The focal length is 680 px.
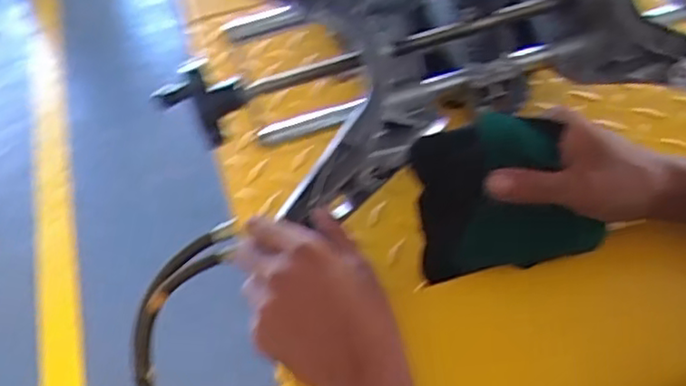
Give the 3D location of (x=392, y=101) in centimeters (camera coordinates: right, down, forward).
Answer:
(4.3, -8.0, 59.5)

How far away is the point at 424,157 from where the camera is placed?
486 millimetres

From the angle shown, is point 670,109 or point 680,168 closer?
point 680,168

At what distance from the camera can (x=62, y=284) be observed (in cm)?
212.9

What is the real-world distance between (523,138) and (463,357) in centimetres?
16.2

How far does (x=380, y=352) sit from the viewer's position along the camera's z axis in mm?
423

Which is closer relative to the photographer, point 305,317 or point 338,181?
point 305,317

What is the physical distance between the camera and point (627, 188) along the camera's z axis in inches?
18.98

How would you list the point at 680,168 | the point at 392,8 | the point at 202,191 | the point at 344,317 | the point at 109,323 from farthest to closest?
the point at 109,323, the point at 202,191, the point at 392,8, the point at 680,168, the point at 344,317

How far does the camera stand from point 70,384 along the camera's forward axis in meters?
2.04

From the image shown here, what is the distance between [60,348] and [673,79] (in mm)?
1938

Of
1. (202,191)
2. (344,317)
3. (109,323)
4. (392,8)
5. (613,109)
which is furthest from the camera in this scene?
(109,323)

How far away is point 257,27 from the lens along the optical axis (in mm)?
548

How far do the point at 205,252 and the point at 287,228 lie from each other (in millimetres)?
311

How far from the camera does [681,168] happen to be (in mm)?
494

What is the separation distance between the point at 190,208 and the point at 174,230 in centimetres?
8.5

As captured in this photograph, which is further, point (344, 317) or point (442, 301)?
point (442, 301)

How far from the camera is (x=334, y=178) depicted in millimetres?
539

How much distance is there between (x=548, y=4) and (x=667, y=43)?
0.362 feet

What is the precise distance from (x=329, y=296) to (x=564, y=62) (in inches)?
13.79

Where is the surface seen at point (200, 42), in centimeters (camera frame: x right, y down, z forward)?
(-16.1, -17.2, 77.2)

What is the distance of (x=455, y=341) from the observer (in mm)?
491

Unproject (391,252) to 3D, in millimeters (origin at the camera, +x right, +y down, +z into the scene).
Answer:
(39, 48, 548)
